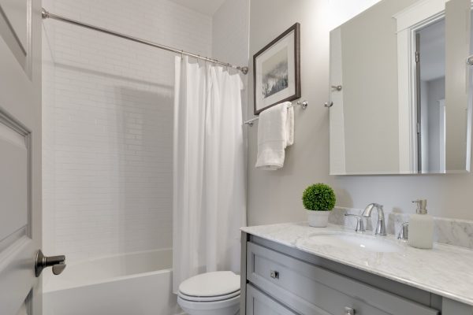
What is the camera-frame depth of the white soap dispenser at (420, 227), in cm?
89.4
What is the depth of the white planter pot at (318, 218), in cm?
128.9
